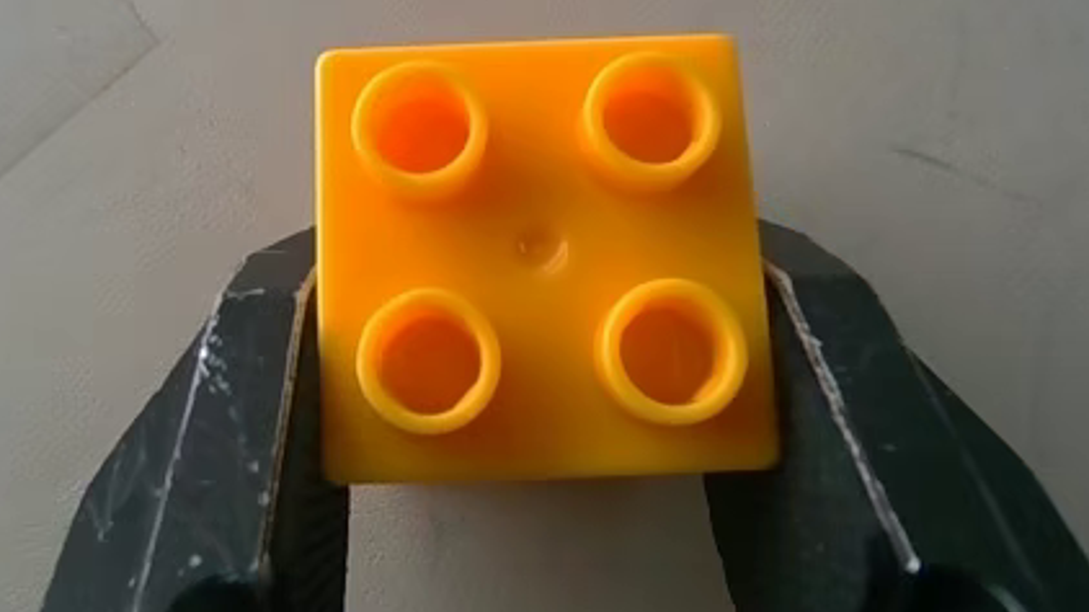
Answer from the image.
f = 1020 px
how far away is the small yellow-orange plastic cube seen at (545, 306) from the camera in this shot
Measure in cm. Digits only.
7.6
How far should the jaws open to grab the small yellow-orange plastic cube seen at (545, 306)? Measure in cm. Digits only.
3.4
